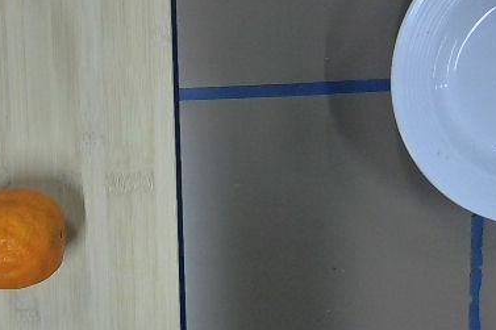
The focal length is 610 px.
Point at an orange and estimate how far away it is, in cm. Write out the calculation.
Position in the image: (13, 235)
Edges: (13, 188), (13, 288)
Size in the image = 288 − 188 = 100 px
Actual size ≈ 7.2 cm
Distance = focal length × actual size / size in the image = 610 × 7.2 / 100 = 43.9 cm
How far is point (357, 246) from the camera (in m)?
0.49
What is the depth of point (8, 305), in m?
0.49
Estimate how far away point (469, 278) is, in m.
0.49
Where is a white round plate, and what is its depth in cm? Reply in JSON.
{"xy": [494, 87], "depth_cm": 46.9}
